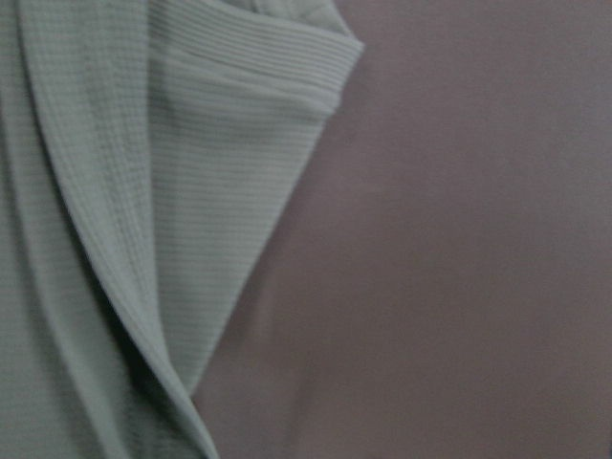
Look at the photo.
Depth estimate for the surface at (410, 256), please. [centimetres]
About 17.3 cm

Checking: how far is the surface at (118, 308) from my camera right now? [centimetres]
About 12.8 cm

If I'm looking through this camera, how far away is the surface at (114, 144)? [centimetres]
About 13.1 cm

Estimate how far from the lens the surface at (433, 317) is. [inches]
About 7.1 in

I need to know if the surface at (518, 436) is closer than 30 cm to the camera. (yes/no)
Yes

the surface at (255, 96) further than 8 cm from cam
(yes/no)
Yes

